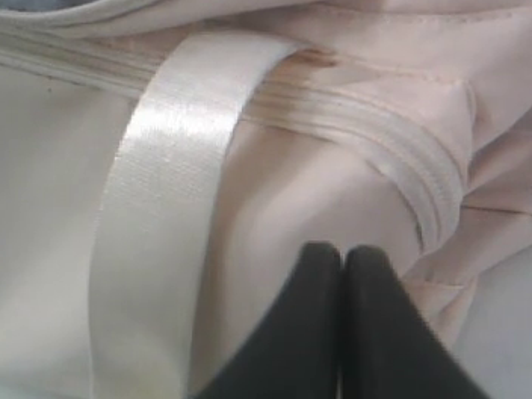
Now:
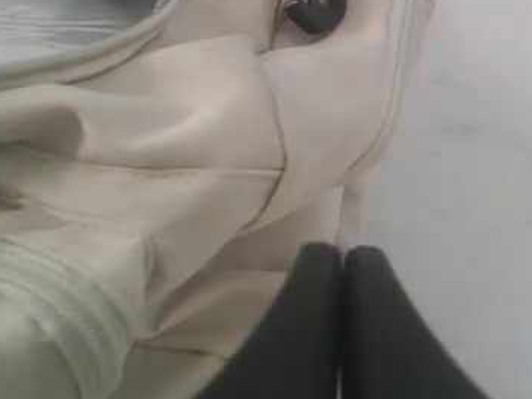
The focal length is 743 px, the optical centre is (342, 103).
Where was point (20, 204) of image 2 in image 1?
[335, 61]
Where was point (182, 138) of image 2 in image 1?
out of view
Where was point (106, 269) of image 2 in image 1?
[432, 114]
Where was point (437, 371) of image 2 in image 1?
on the gripper
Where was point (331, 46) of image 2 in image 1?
out of view
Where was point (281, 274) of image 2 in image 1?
out of view
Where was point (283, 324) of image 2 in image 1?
on the gripper
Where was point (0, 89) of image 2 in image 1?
out of view
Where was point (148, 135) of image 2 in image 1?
out of view
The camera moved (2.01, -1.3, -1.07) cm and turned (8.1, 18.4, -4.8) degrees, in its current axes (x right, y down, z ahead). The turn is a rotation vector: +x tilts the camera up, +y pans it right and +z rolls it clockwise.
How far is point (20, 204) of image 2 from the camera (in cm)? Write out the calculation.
In image 1: (335, 61)
Lens distortion: small
Without the rotation = (335, 61) rotated by (-8.1, -18.4, 4.8) degrees = (86, 157)
Disparity in x = 86 − 20 = 66 px
Pixels from centre = 86 − 342 = -256 px
Depth = (focal length × move right − pixels from centre × move ahead) / disparity = (743 × 2.01 − (-256) × (-1.07)) / 66 = (1493.43 − 273.92) / 66 = 1219.51 / 66 = 18.5 cm
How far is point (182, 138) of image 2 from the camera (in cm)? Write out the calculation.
In image 1: out of view, so can't triangulate
Depth ≈ 19.3 cm
